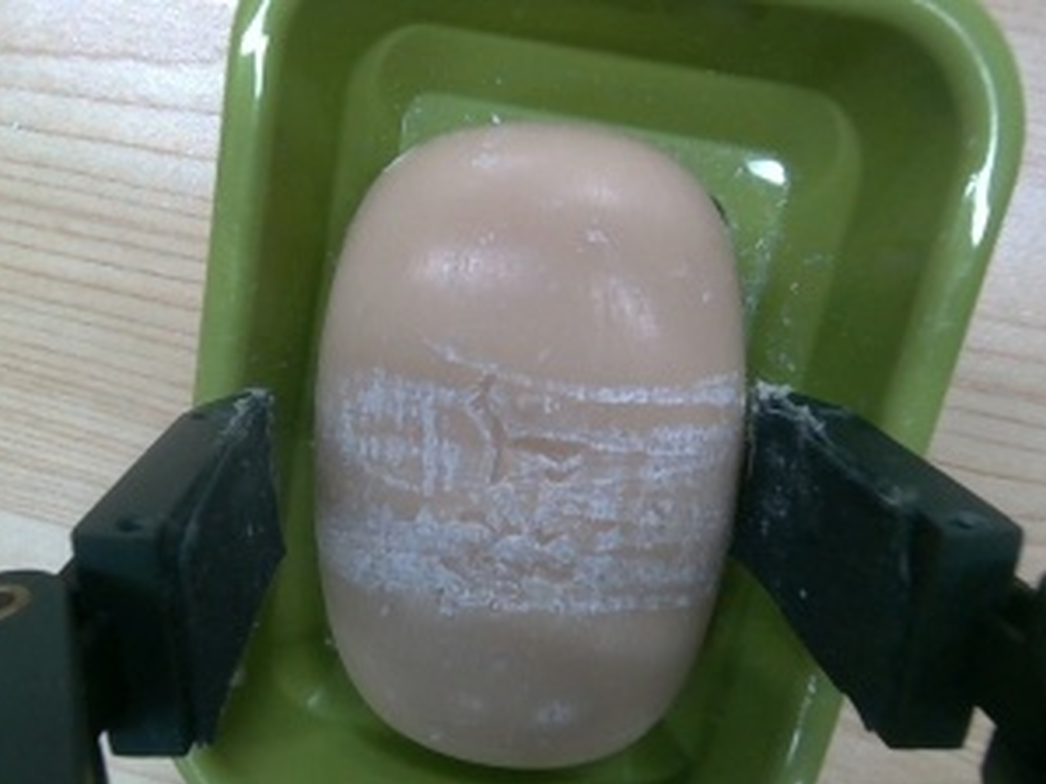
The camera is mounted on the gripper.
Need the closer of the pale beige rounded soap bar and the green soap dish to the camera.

Pretty sure it's the pale beige rounded soap bar.

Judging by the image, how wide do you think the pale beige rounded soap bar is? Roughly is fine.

2 inches, roughly.

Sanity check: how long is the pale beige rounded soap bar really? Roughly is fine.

It measures roughly 3 inches.

